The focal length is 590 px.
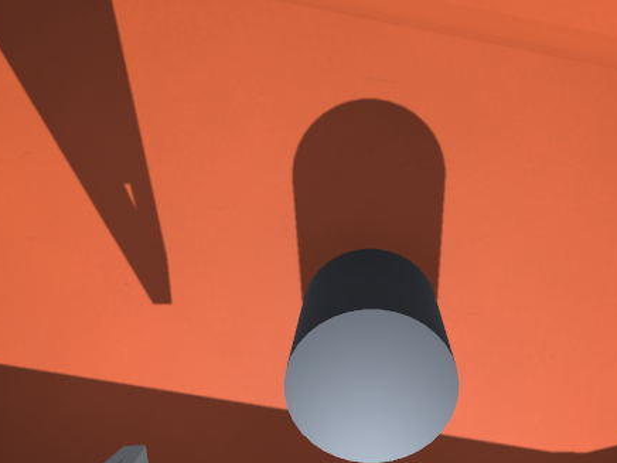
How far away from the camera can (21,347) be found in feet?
0.421

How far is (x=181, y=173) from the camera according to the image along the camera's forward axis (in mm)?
114

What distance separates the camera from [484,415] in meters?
0.124

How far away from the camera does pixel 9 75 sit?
11.2 centimetres

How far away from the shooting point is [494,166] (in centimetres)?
10.8

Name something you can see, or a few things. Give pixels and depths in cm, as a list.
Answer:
- cap (371, 360): 8.9 cm
- bin (304, 139): 11.0 cm

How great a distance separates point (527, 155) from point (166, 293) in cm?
7.6

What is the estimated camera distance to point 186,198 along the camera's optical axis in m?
0.116

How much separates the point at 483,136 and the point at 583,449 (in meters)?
0.074

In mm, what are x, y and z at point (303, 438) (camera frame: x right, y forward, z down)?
(-1, 129, 46)

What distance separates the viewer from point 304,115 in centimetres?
10.9

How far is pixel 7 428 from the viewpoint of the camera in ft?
0.441

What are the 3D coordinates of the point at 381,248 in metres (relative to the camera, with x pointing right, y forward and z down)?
(0.014, 0.115, 0.003)

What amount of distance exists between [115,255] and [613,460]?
0.116 m
